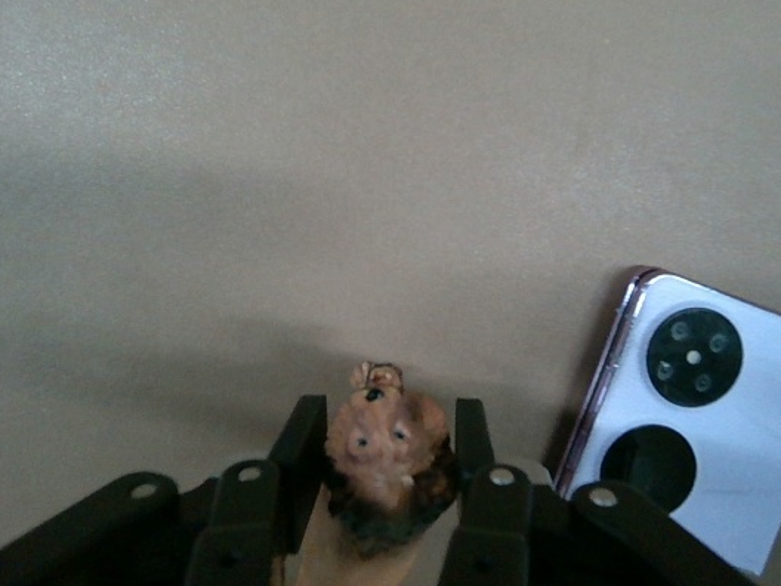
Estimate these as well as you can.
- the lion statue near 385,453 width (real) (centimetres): 2.9
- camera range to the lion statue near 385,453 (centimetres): 12.5
